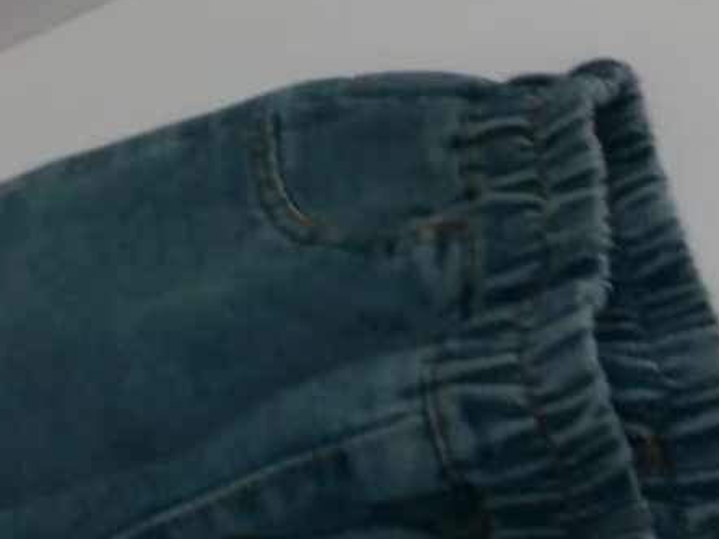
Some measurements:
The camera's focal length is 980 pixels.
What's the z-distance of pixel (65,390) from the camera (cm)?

Approx. 34.3 centimetres.

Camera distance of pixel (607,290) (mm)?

Approx. 273 millimetres.

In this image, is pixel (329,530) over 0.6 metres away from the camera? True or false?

False.

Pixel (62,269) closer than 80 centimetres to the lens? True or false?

True.

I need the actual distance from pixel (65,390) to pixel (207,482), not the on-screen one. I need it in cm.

Approx. 8.4 centimetres.

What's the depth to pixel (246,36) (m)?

Approx. 0.415 metres.

